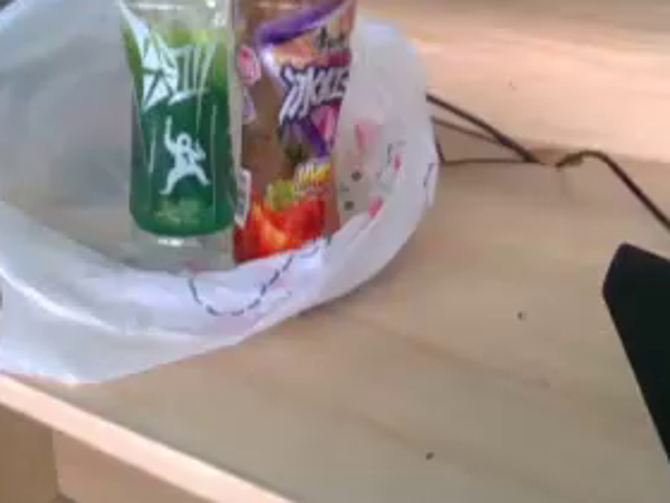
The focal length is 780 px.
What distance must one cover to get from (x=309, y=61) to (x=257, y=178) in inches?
2.84

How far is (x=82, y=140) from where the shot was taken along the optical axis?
57.1 cm

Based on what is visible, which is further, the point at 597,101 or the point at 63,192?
the point at 597,101

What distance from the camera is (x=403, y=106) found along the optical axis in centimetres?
52.3

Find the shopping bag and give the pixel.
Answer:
(5,188)

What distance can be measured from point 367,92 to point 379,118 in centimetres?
2.4

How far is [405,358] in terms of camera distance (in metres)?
0.422

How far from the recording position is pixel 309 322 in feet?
1.464

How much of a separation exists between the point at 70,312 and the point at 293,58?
0.173 meters

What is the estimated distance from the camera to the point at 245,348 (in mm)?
415

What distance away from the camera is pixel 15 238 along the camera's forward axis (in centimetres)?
42.6

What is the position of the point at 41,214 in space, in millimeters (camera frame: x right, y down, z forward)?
(-202, -25, 522)

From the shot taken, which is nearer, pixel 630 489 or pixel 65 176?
pixel 630 489

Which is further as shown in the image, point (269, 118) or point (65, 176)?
point (65, 176)

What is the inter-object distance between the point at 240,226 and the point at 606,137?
0.402 metres

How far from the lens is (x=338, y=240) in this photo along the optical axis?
0.429 metres

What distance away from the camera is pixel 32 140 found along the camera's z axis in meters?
0.534

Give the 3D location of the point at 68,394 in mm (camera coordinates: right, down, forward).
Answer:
(-130, 69, 364)
